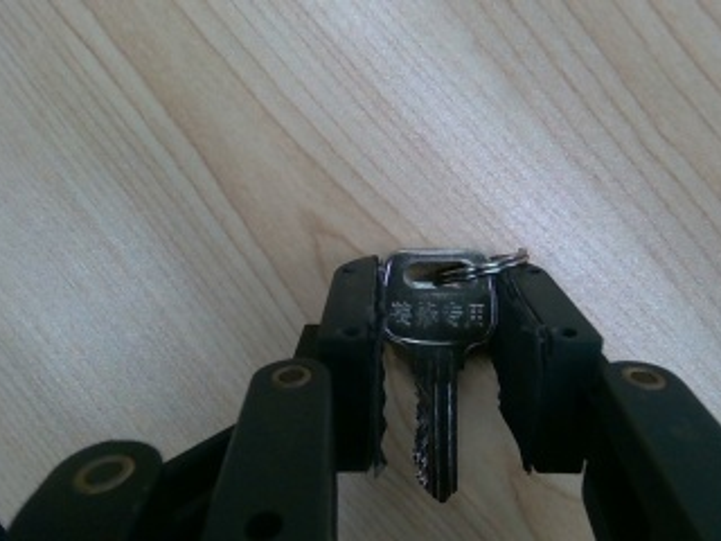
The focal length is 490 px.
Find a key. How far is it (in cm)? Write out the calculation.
Location: (440, 316)
Edges: (439, 251), (439, 499)
Size in pixels = 499 - 251 = 248 px
Real size ≈ 4.3 cm
Depth = focal length · real size / size in pixels = 490 · 4.3 / 248 = 8.5 cm
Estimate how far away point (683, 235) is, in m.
0.11
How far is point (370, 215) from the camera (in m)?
0.11
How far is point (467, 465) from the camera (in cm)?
11.1
